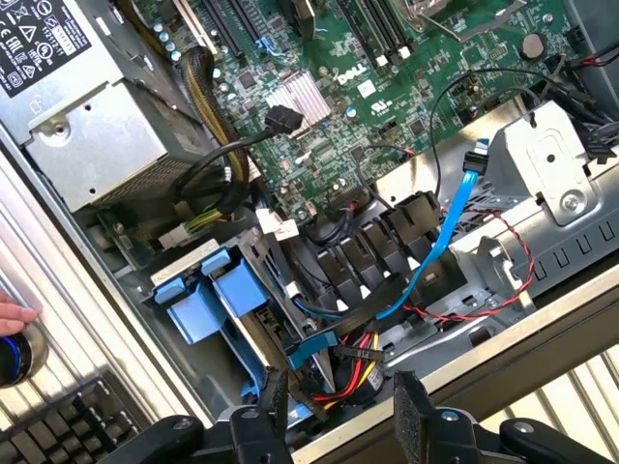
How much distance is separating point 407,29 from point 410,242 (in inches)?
7.69

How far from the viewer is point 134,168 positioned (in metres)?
0.20

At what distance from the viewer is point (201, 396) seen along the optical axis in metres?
0.23

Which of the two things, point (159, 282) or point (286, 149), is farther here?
point (286, 149)

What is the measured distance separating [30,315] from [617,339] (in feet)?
1.59

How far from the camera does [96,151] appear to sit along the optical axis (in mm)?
200

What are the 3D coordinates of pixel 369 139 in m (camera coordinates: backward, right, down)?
(-0.347, 0.056, -0.088)

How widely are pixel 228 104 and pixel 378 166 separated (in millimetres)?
147

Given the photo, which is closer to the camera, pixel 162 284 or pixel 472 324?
pixel 162 284

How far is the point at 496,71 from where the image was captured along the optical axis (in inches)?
12.38

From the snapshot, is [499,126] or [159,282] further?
[499,126]

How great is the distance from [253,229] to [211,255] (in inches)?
2.72

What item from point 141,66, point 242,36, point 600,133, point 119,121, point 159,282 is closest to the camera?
point 119,121

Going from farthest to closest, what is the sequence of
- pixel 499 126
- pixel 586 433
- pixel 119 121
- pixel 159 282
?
1. pixel 586 433
2. pixel 499 126
3. pixel 159 282
4. pixel 119 121

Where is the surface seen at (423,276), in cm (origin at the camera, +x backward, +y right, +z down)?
(-28.2, 8.5, 3.0)

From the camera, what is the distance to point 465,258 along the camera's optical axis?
0.28m

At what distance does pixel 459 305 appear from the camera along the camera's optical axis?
0.942 feet

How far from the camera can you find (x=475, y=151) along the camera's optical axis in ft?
0.80

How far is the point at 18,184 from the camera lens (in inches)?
14.53

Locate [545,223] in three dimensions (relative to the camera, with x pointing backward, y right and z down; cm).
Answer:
(-28.0, 17.6, -0.9)

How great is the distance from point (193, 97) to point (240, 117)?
8.7cm

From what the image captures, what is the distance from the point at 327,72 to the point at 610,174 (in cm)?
23.7

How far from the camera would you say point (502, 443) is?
9.1cm
